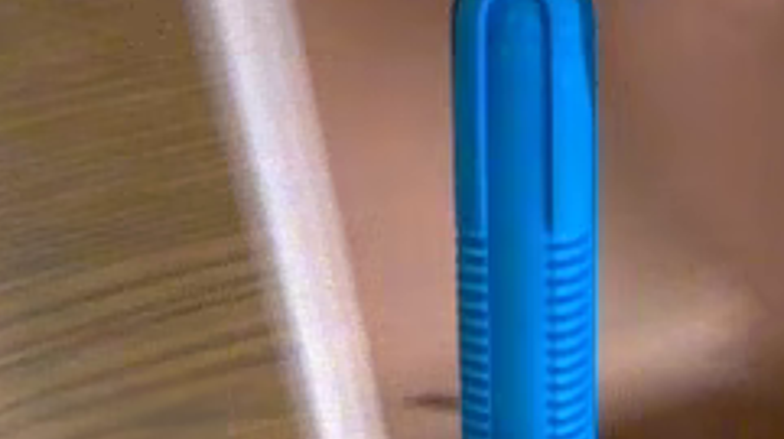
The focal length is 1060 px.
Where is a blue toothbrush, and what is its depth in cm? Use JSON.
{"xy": [522, 8], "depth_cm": 7.7}
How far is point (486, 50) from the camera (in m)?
0.078
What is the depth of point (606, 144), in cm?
23.8
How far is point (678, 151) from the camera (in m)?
0.245
